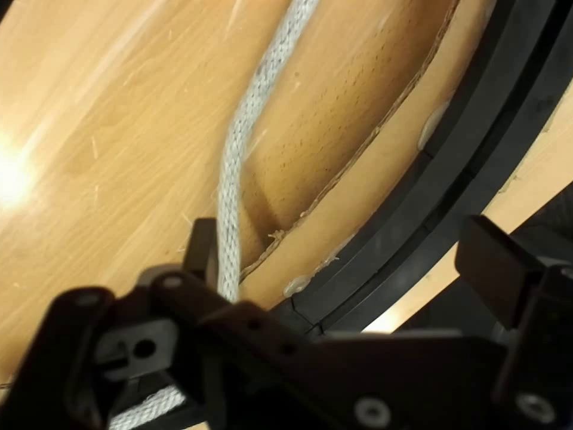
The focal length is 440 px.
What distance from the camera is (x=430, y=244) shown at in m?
0.350

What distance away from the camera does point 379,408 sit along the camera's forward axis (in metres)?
0.067

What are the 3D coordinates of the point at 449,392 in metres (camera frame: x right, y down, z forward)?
(0.030, 0.032, 0.081)

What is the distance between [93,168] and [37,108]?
0.060 meters

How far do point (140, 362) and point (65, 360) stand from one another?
0.099 ft

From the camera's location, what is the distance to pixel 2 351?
1.394ft

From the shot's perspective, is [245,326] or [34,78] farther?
[34,78]

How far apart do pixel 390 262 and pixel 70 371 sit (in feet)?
1.003

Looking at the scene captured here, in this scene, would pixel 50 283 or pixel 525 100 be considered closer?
pixel 525 100

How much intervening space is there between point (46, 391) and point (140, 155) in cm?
30.6

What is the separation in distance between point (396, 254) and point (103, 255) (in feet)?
0.859

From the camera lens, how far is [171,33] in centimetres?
32.6

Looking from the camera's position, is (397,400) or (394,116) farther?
(394,116)

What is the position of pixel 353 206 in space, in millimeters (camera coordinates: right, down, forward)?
(53, -6, 352)

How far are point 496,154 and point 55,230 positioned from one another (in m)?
0.367

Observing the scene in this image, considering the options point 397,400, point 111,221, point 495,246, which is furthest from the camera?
point 111,221

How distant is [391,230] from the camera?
34.6 centimetres

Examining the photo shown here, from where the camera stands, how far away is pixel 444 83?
31.8 cm

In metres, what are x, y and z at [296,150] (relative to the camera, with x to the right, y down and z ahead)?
(0.008, -0.055, 0.379)

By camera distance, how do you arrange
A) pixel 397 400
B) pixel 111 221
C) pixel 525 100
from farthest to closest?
1. pixel 111 221
2. pixel 525 100
3. pixel 397 400

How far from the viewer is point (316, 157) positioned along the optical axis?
0.384 metres

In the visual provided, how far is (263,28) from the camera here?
0.334 m

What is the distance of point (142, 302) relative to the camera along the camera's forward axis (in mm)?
110
